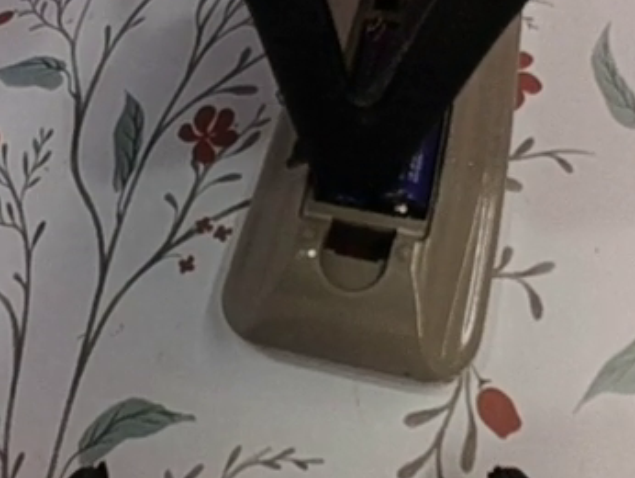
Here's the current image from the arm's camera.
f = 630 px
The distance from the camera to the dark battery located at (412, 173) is 11.2 centimeters.
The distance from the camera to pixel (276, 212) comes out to 11.7 centimeters.
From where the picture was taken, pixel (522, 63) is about 14.5 centimeters away.
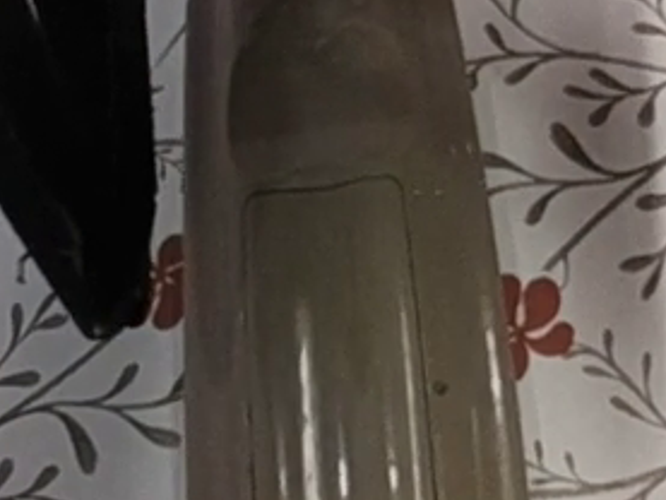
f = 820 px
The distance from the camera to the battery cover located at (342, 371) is 11.0 centimeters.
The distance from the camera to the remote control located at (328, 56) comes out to 12.8 centimeters.
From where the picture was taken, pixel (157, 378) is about 13.9 centimeters away.
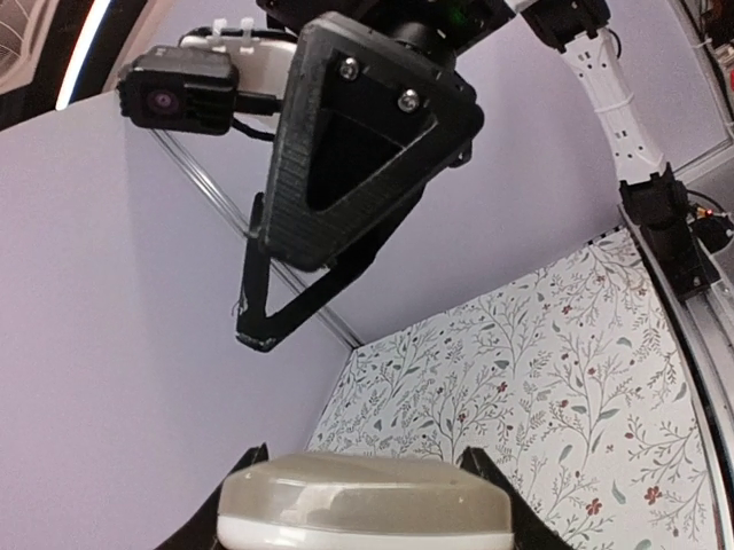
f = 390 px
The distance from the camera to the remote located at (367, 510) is 5.0 centimeters.
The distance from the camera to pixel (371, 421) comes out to 70.0 centimeters.
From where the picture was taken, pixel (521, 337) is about 59.3 centimeters away.
